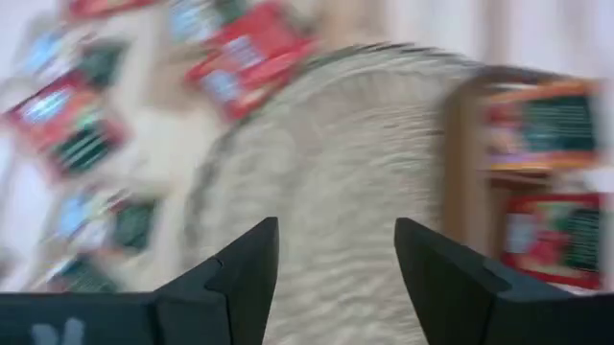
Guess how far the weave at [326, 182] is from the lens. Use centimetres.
27.2 centimetres.
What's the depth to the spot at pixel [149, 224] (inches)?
9.8 inches.
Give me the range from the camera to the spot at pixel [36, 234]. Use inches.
9.4 inches.
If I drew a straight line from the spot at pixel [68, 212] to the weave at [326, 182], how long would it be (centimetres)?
20.6 centimetres.
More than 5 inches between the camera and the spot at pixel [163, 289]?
No.
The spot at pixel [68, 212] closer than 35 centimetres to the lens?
Yes.
